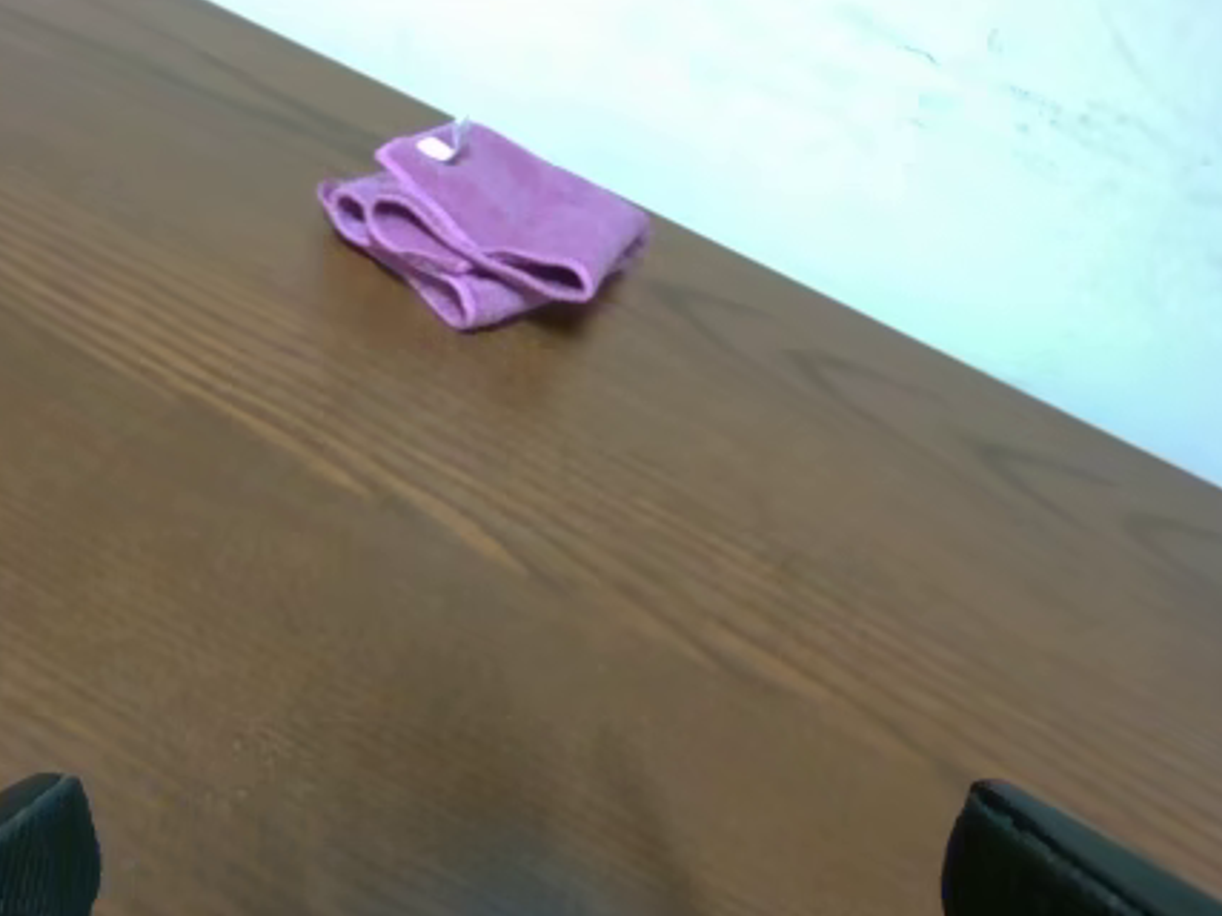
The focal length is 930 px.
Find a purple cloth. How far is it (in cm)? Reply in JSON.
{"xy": [502, 236], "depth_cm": 42.7}
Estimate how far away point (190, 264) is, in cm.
39.5
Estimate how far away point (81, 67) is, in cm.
48.9
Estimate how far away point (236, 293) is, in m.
0.39
